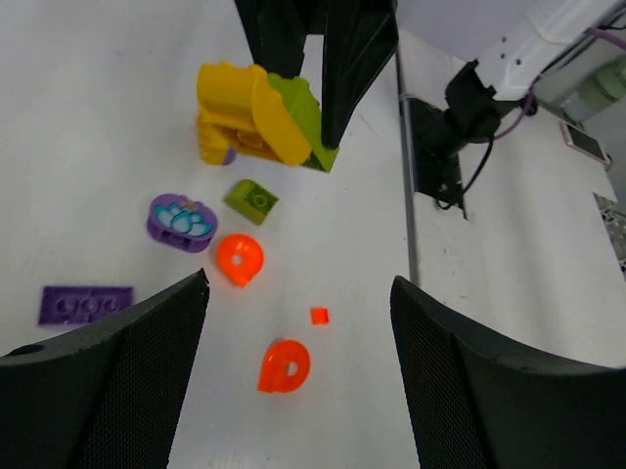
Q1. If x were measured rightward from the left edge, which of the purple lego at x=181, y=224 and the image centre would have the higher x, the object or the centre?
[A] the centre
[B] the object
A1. A

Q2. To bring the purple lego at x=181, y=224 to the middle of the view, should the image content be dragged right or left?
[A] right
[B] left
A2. A

